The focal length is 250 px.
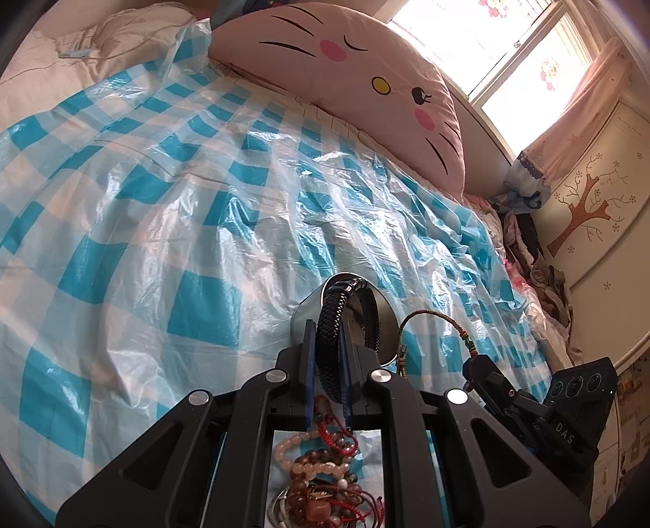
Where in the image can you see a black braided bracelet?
(330, 325)

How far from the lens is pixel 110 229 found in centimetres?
15.6

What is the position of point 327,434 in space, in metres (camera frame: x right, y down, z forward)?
(0.004, 0.135, 0.166)

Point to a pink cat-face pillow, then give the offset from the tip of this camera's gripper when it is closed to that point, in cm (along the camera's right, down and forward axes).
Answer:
[358, 84], offset (11.2, -60.5, 51.0)

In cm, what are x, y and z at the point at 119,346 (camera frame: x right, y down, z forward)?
(-12.8, 5.2, 11.3)

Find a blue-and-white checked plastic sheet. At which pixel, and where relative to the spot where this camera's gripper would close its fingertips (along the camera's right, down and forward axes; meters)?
(162,227), offset (-0.141, -0.068, 0.056)

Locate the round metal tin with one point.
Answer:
(303, 315)

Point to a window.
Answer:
(499, 49)

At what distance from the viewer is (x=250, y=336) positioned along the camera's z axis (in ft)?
0.627

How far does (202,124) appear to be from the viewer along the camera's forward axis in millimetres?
355

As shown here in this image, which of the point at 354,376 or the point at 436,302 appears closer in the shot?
the point at 354,376

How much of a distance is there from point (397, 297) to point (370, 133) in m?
0.644

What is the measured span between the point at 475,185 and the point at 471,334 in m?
1.167

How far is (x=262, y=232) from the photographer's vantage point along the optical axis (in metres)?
0.263

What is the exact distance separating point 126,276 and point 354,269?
0.251 meters

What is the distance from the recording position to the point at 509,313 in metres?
0.564

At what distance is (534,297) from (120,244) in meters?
1.167

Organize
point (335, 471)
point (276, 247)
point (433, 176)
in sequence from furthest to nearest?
1. point (433, 176)
2. point (276, 247)
3. point (335, 471)

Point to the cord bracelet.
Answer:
(428, 311)

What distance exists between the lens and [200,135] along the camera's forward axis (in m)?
0.329

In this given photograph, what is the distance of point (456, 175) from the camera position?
0.842 m

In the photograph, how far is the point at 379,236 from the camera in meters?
0.398

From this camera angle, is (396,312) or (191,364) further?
(396,312)
